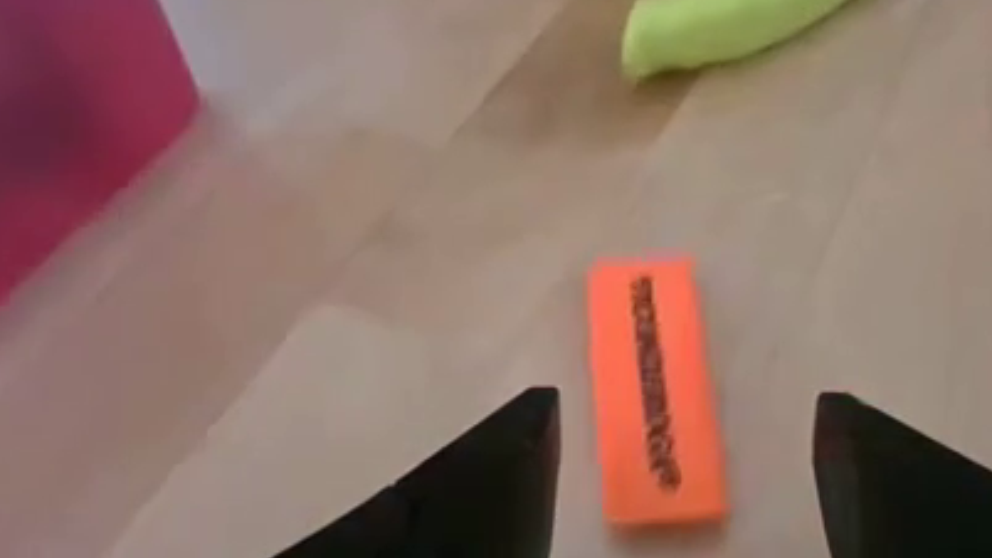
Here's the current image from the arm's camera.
Input: Give the pixel coordinates of the orange stick.
Output: (655, 391)
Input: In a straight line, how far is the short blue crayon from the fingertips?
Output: not in this picture
